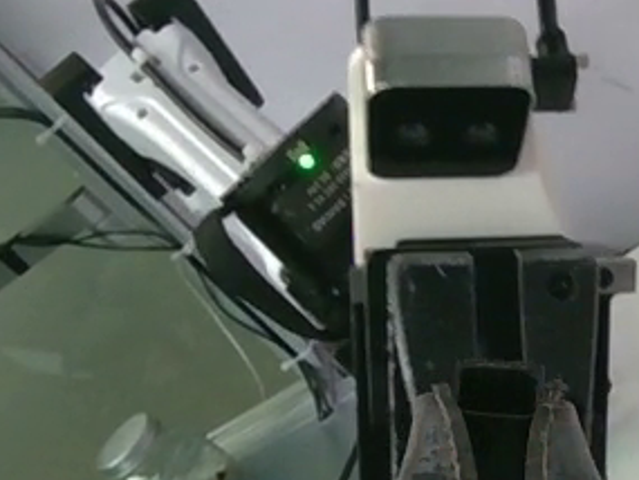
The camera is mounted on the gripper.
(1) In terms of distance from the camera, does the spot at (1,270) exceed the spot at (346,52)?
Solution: yep
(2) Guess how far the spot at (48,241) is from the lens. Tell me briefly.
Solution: Around 99.1 cm.
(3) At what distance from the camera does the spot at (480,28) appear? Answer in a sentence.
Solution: It's about 23.8 cm away.
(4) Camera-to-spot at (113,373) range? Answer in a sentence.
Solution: It's 131.5 cm away.
